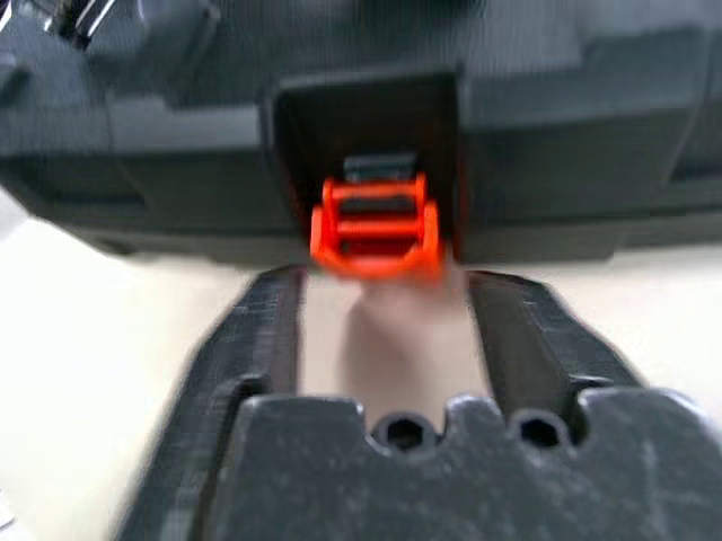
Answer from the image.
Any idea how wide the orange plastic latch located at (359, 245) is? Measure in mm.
Around 27 mm

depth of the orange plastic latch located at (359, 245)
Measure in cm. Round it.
Around 11 cm

